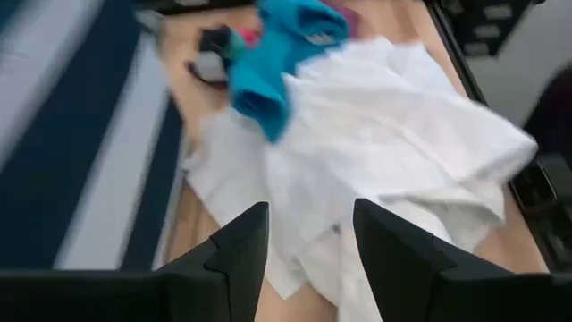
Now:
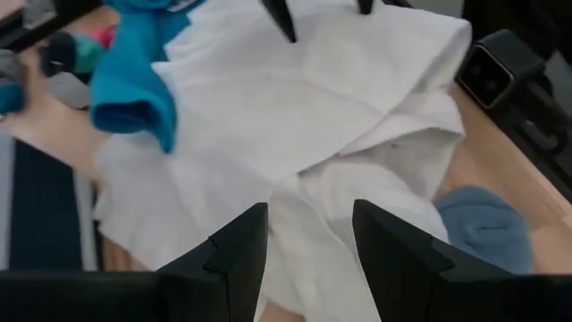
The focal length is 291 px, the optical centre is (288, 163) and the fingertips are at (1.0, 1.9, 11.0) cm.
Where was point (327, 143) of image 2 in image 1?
[404, 184]
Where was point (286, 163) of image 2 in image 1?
[371, 186]
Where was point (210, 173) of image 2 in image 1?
[303, 171]
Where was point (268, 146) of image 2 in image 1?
[361, 169]
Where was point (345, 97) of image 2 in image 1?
[428, 157]
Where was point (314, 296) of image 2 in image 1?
[354, 291]
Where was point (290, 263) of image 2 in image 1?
[345, 259]
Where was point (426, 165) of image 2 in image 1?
[465, 232]
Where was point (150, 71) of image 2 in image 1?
[279, 78]
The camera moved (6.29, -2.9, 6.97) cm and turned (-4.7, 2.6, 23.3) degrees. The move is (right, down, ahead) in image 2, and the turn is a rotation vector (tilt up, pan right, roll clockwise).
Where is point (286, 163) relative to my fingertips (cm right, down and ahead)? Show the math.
Same point in image 1: (371, 186)
Lens distortion: small
With the camera's turn undone = (371, 186) rotated by (4.7, -2.6, -23.3) degrees = (355, 131)
Shift in x = 355 - 286 = 69 px
Pixels from centre = 355 - 288 = 67 px
Depth = (focal length · move right - pixels from centre · move ahead) / shift = (291 · 6.29 - 67 · 6.97) / 69 = (1830.39 - 466.99) / 69 = 1363.4 / 69 = 19.8 cm
Right of the camera = (x - centre x) · depth / focal length = (286 - 288) · 19.8 / 291 = -0.1 cm
Down from the camera = (y - centre y) · depth / focal length = (163 - 163) · 19.8 / 291 = 0.0 cm
From the fingertips = (right, down, depth) - fingertips = (-0.1, 0.0, 19.8) - (1.0, 1.9, 11.0) = (-1.1, -1.9, 8.8) cm
Between the fingers? no
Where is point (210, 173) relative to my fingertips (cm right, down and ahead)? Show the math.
Same point in image 1: (303, 171)
Lens distortion: small
With the camera's turn undone = (303, 171) rotated by (4.7, -2.6, -23.3) degrees = (287, 144)
Shift in x = 287 - 210 = 77 px
Pixels from centre = 287 - 288 = -1 px
Depth = (focal length · move right - pixels from centre · move ahead) / shift = (291 · 6.29 - (-1) · 6.97) / 77 = (1830.39 - (-6.97)) / 77 = 1837.36 / 77 = 23.9 cm
Right of the camera = (x - centre x) · depth / focal length = (210 - 288) · 23.9 / 291 = -6.4 cm
Down from the camera = (y - centre y) · depth / focal length = (173 - 163) · 23.9 / 291 = 0.8 cm
From the fingertips = (right, down, depth) - fingertips = (-6.4, 0.8, 23.9) - (1.0, 1.9, 11.0) = (-7.4, -1.1, 12.9) cm
Between the fingers? no
